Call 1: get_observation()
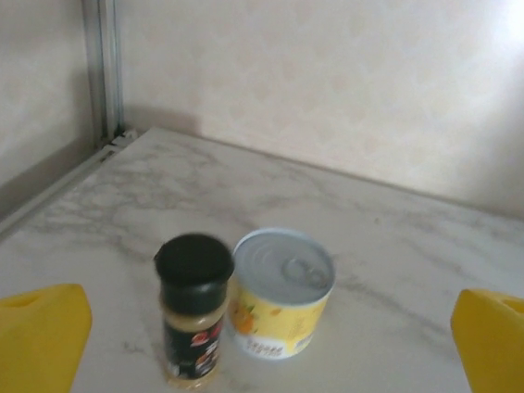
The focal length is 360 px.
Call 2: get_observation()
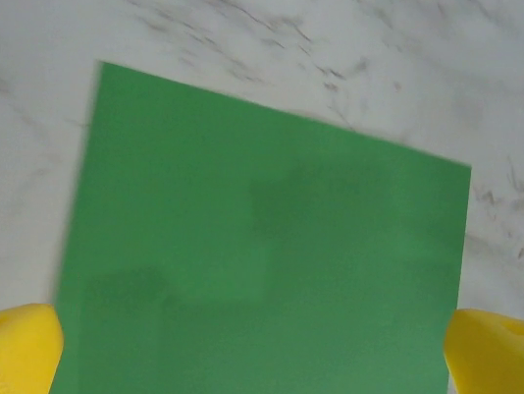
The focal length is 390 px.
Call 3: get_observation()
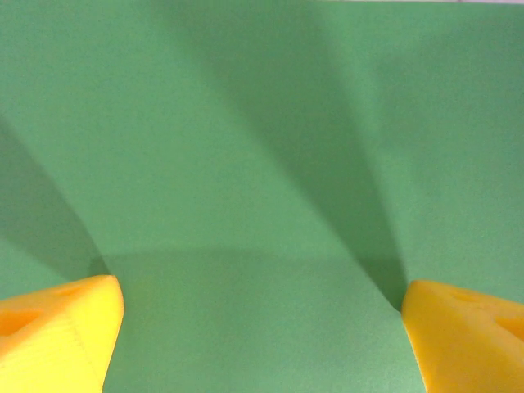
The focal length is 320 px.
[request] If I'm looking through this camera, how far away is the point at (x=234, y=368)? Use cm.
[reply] 9.6 cm
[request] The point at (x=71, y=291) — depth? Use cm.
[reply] 8.1 cm
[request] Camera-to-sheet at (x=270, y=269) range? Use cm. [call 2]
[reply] 16.8 cm
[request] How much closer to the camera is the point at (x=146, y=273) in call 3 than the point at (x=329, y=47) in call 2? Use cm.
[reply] 9.3 cm
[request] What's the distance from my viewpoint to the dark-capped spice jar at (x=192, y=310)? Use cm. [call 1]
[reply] 18.7 cm
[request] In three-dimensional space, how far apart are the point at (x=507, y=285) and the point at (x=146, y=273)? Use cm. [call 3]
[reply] 10.3 cm
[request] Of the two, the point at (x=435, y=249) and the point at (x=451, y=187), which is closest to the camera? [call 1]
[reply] The point at (x=435, y=249)
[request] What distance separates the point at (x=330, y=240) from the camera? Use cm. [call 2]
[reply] 18.0 cm
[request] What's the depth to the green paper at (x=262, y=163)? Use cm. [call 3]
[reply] 8.7 cm
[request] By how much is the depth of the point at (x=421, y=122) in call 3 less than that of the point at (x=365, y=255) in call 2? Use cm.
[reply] 10.3 cm
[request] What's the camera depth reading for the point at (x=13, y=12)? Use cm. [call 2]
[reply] 13.6 cm
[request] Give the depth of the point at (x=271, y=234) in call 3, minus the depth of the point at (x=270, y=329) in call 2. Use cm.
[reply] -7.7 cm
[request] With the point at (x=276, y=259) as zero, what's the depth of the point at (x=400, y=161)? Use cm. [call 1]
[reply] 22.4 cm
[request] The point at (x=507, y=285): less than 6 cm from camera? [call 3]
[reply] No
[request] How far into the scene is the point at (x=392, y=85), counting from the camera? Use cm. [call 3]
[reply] 8.4 cm
